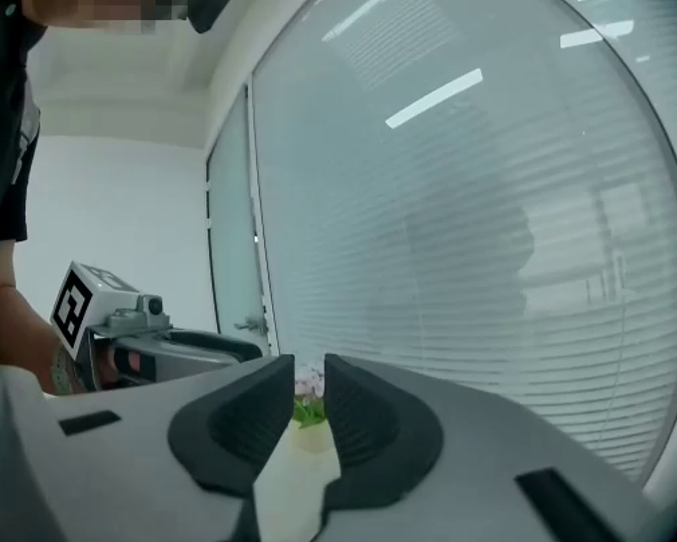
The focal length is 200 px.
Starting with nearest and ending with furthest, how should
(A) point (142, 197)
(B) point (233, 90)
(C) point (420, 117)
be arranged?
1. (C) point (420, 117)
2. (B) point (233, 90)
3. (A) point (142, 197)

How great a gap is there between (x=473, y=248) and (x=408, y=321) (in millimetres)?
195

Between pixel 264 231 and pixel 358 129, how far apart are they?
0.522 metres

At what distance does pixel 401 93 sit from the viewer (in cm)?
36.1

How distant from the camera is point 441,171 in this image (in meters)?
0.348

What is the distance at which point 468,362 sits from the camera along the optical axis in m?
0.350

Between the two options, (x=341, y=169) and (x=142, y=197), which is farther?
(x=142, y=197)

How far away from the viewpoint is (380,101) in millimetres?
398

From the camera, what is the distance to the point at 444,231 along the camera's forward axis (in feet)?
1.197

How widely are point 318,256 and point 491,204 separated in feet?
1.433

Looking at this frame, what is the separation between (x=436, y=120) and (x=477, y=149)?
105 millimetres

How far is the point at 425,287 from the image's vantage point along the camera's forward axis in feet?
1.312

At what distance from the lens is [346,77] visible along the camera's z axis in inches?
17.26

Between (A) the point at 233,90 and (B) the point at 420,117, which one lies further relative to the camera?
(A) the point at 233,90

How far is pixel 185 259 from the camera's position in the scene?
1272mm

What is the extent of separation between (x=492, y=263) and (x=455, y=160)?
0.645ft

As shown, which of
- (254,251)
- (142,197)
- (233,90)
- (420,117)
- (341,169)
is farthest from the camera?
(142,197)

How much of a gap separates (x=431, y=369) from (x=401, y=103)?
0.577m

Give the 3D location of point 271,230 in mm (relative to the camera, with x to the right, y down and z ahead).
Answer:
(-257, -157, 740)

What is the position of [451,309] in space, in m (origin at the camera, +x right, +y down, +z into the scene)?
(0.215, 0.074, 0.370)

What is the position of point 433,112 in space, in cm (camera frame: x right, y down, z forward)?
(20.6, -31.4, 33.1)

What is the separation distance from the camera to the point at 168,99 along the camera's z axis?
1150 mm

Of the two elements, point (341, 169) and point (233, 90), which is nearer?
point (341, 169)
